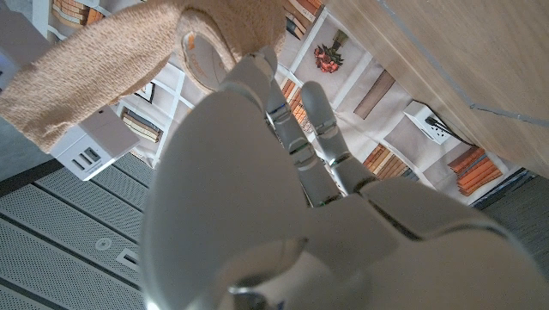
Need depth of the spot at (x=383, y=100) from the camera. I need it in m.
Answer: 0.651 metres
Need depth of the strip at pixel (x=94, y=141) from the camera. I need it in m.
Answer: 0.186 metres
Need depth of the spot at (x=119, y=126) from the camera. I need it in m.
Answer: 0.210 metres
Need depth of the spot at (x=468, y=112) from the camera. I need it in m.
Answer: 0.421 metres
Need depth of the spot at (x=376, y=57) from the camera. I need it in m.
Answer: 0.589 metres
